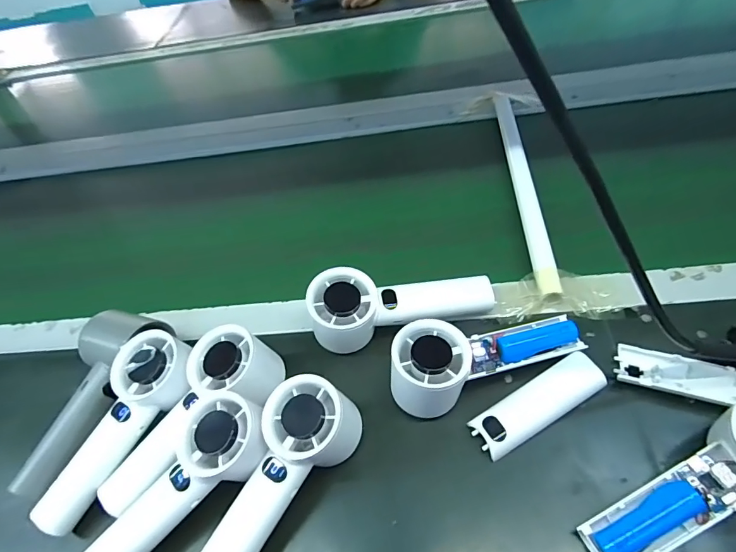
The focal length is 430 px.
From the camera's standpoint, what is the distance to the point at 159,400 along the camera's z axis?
0.349 metres

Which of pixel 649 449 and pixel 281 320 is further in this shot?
pixel 281 320

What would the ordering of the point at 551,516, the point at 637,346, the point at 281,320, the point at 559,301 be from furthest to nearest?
the point at 281,320
the point at 559,301
the point at 637,346
the point at 551,516

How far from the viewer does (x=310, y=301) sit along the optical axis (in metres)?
0.348

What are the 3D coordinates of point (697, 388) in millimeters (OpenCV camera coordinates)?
(240, 83, 293)

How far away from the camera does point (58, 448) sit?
34.2 cm

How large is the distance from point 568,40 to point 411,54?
854mm

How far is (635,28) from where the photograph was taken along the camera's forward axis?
1558 mm

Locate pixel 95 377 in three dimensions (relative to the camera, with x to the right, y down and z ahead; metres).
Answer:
(-0.226, 0.087, 0.369)

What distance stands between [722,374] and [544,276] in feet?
0.490

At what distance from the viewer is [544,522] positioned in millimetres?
272

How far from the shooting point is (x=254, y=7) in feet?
3.946

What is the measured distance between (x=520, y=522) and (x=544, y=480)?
3.3 cm

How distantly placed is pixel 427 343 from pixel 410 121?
43.1 centimetres

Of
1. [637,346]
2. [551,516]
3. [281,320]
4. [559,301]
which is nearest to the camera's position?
[551,516]

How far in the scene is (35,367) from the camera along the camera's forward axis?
1.503ft

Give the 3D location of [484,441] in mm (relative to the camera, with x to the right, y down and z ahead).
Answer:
(86, 122, 303)

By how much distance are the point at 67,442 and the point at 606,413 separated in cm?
41.8

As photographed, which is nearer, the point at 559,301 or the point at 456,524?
the point at 456,524

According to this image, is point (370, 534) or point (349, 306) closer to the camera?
point (370, 534)

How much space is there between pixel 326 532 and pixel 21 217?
0.902 meters

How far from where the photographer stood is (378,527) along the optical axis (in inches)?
11.63

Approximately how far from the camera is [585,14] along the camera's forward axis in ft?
5.047
